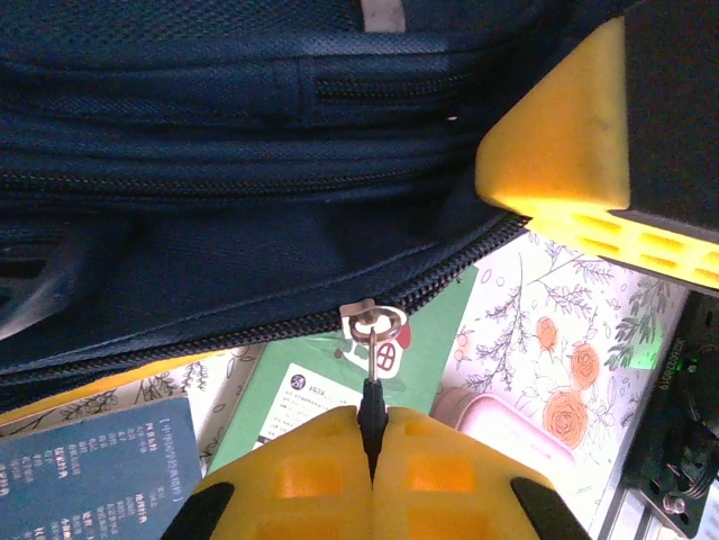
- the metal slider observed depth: 3.7 inches
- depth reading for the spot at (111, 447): 6.5 inches
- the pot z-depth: Not in view
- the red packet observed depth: Not in frame
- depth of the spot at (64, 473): 6.2 inches
